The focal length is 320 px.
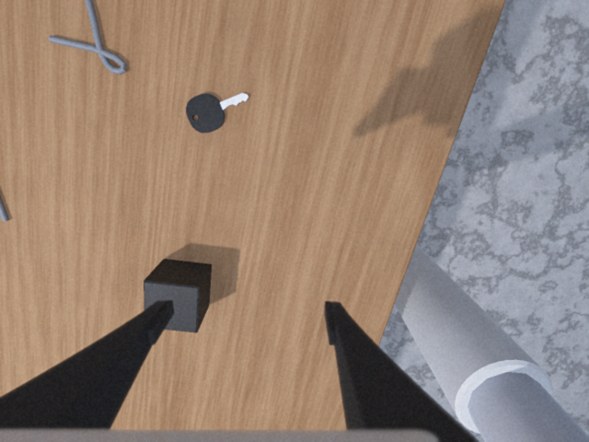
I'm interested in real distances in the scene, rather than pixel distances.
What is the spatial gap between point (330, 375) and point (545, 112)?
3.921ft

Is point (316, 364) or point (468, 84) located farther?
point (316, 364)

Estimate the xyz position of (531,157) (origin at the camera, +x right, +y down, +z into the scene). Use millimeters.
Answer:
(811, -219, 1096)

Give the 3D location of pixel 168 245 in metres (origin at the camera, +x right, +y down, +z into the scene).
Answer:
(-0.105, 0.020, 0.268)

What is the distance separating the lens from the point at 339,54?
22.5 cm

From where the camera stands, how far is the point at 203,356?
30.2 cm

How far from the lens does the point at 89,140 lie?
241mm

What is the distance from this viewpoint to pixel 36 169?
248 millimetres

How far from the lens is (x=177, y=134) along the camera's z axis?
0.24 meters

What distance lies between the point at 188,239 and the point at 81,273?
99 millimetres

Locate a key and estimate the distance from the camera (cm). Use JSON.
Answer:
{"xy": [209, 110], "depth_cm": 23.3}

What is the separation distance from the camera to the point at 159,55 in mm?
224

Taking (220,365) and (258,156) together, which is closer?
(258,156)

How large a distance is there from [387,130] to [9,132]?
0.28 m

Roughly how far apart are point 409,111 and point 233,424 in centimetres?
33.6

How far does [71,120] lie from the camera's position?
237 mm

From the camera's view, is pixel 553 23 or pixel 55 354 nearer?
pixel 55 354

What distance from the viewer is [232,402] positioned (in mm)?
319

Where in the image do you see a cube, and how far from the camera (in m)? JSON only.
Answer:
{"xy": [180, 289], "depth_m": 0.235}
